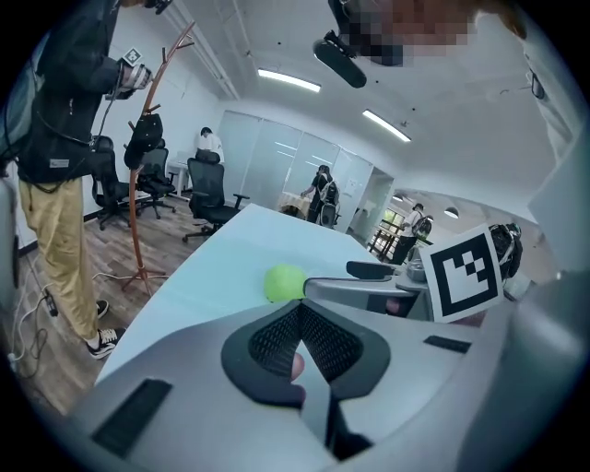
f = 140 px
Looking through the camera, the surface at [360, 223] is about 16ft away.
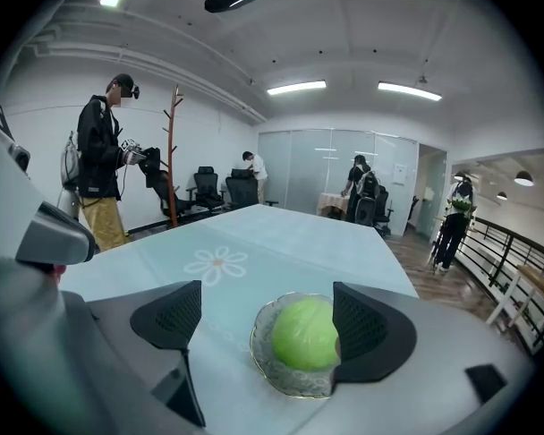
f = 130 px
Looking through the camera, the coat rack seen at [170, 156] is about 3ft away.
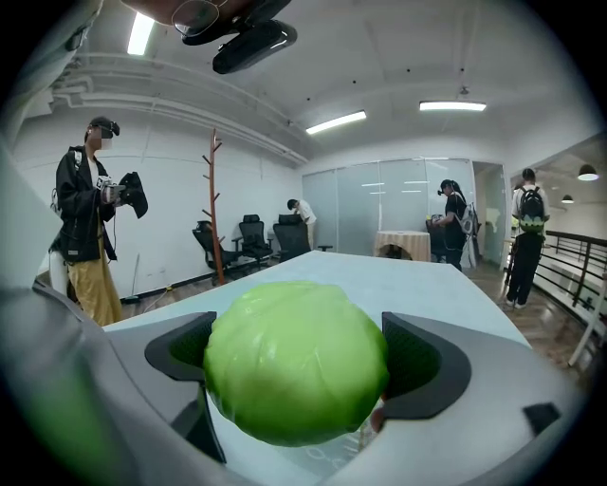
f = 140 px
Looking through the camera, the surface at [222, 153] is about 7ft away.
